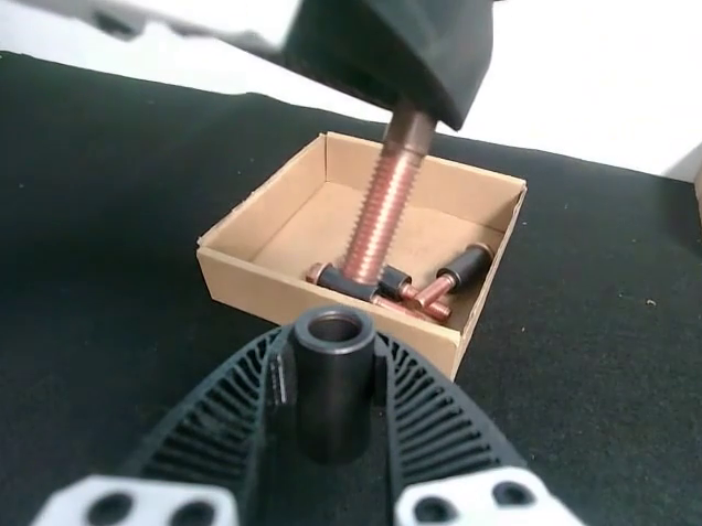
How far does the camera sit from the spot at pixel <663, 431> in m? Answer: 0.254
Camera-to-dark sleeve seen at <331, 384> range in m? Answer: 0.118
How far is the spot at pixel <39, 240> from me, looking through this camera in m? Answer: 0.367
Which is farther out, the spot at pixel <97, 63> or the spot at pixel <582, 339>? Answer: spot at pixel <97, 63>
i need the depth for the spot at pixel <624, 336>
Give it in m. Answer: 0.302
